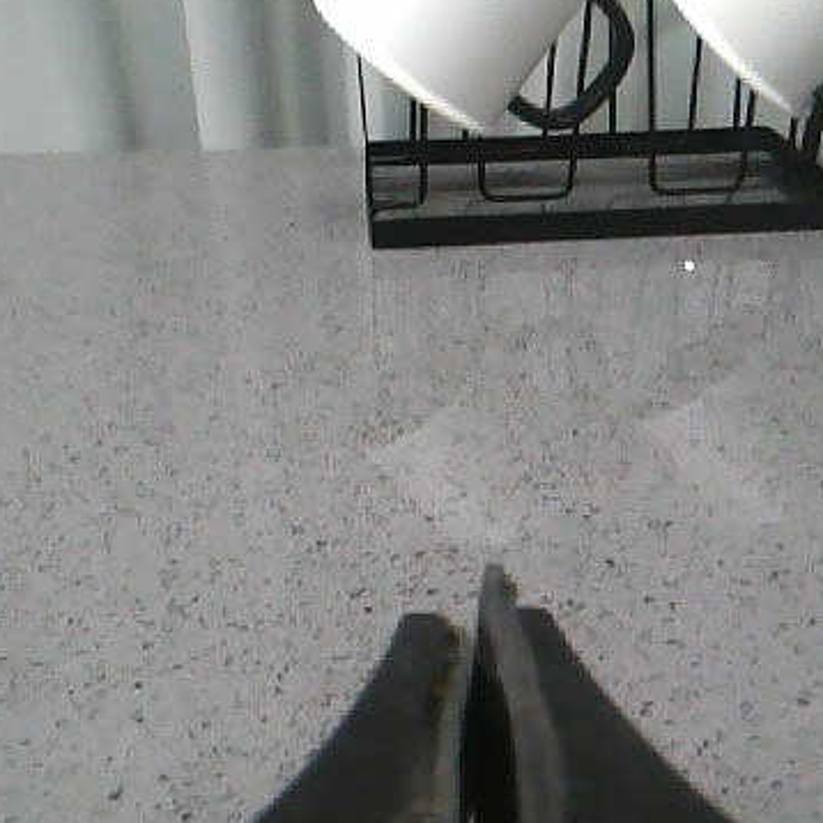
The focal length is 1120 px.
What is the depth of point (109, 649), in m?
0.276
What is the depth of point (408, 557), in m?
0.306
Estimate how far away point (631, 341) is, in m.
0.426
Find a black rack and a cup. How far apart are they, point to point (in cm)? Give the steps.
Black rack: at (601, 180), depth ~ 59.6 cm
Cup: at (454, 10), depth ~ 43.7 cm
Difference across the image ~ 8.1 cm
Depth difference = 59.6 - 43.7 = 15.9 cm
Distance = sqrt(difference across the image**2 + depth difference**2) = sqrt(8.1**2 + 15.9**2) = 17.8 cm
